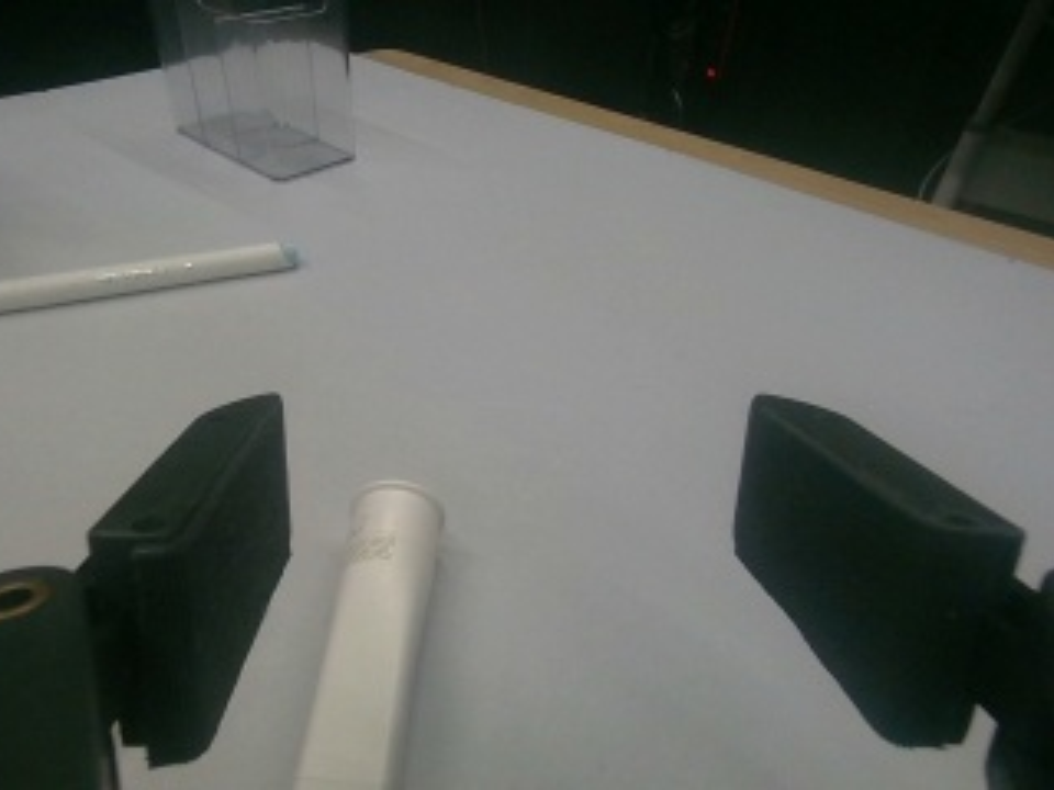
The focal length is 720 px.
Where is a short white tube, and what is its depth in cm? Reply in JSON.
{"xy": [354, 748], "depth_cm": 14.3}
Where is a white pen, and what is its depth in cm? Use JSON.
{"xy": [169, 271], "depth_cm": 31.7}
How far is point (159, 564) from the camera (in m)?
0.066
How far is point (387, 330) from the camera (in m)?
0.297
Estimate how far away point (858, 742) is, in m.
0.166
